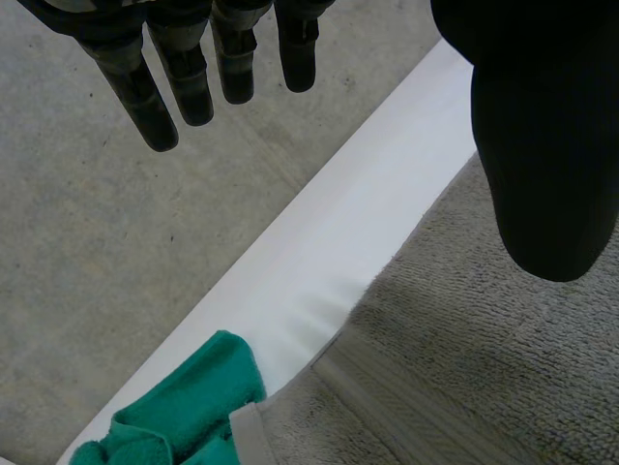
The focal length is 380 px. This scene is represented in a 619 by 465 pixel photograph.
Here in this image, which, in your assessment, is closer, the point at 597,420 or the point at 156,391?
the point at 597,420

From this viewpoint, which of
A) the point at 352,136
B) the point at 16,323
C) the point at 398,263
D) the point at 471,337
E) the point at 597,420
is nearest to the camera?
the point at 597,420

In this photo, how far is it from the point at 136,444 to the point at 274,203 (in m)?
0.44

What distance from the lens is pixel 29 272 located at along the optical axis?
1.674ft

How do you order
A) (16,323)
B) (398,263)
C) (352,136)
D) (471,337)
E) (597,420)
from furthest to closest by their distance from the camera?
(352,136), (16,323), (398,263), (471,337), (597,420)

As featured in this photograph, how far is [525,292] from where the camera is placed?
0.20 metres

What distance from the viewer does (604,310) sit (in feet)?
0.54

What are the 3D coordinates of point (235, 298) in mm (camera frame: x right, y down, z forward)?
(-98, 83, 497)

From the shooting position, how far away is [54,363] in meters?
0.53

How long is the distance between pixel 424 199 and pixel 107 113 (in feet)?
1.51

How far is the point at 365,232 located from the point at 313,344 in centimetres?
12.9

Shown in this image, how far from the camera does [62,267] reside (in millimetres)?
526

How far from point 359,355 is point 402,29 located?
2.333 ft

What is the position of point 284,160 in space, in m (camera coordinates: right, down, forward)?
(-0.044, -0.130, 0.657)

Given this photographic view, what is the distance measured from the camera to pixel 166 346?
1.829 feet

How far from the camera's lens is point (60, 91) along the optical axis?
1.679 ft

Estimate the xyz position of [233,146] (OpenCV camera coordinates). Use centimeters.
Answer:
(-12.5, -14.5, 61.8)

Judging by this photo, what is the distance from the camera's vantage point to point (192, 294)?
1.983 feet

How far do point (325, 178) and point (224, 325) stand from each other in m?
0.29

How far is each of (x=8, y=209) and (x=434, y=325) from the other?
1.810 feet

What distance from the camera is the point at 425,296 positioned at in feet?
0.80

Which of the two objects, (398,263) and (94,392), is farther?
(94,392)

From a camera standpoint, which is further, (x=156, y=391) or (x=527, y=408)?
(x=156, y=391)
